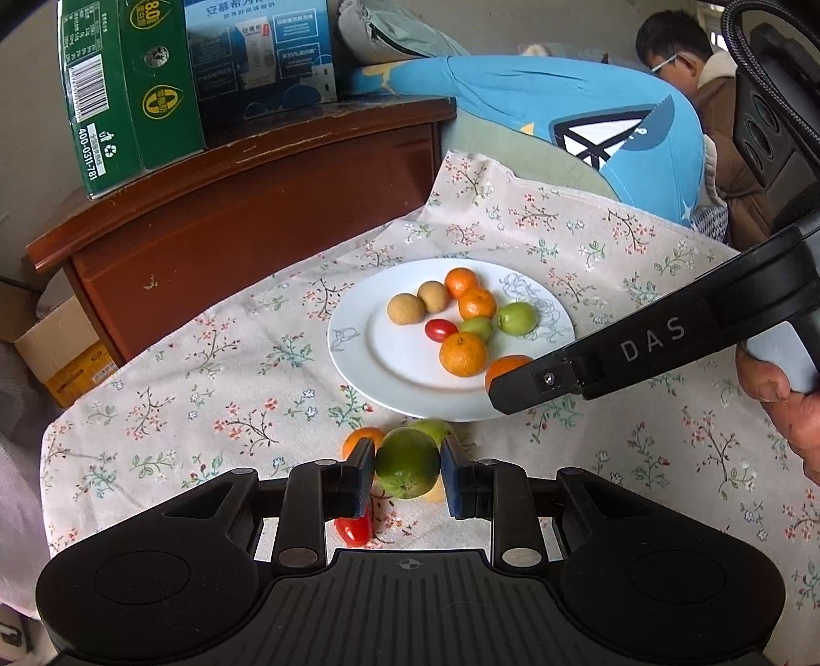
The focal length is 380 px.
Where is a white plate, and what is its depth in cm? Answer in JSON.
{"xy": [359, 354], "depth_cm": 29.4}
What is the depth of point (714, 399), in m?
0.242
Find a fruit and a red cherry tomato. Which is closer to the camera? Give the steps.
Fruit: at (408, 464), depth ≈ 14.8 cm
Red cherry tomato: at (354, 531), depth ≈ 19.2 cm
Depths: 14.8 < 19.2
Answer: fruit
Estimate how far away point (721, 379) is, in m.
0.255
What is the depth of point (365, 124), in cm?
34.9
